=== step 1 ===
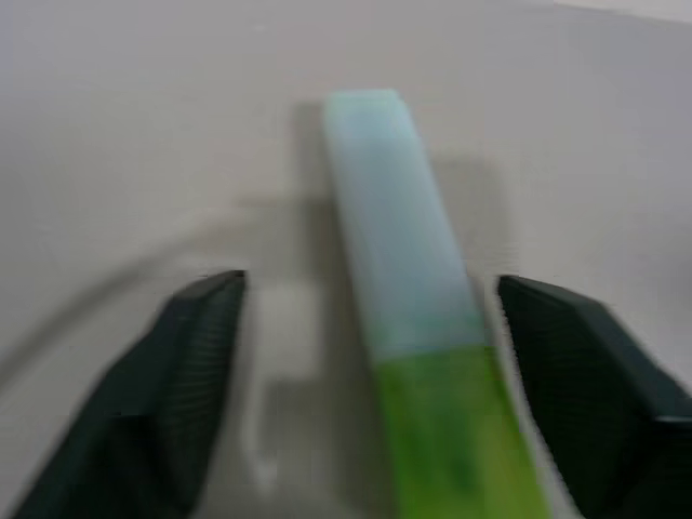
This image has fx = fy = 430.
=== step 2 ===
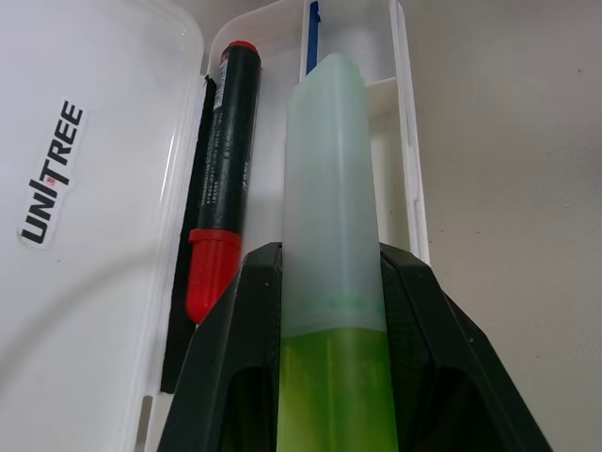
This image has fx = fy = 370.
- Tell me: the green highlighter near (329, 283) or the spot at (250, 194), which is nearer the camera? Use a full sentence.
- Comparing the green highlighter near (329, 283) with the spot at (250, 194), the nearer to the camera is the green highlighter near (329, 283).
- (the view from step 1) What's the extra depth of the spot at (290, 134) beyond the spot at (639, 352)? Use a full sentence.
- Relative to the spot at (639, 352), the spot at (290, 134) is further back by 6.5 centimeters.
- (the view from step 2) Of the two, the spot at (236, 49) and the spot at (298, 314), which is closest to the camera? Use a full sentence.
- Of the spot at (298, 314) and the spot at (236, 49), the one nearer the lens is the spot at (298, 314).
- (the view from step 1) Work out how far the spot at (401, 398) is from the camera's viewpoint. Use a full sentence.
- Judging by eye, the spot at (401, 398) is 8.0 centimeters from the camera.
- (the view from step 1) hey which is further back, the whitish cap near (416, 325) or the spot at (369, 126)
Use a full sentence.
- As for the whitish cap near (416, 325) and the spot at (369, 126), the farther away is the spot at (369, 126).
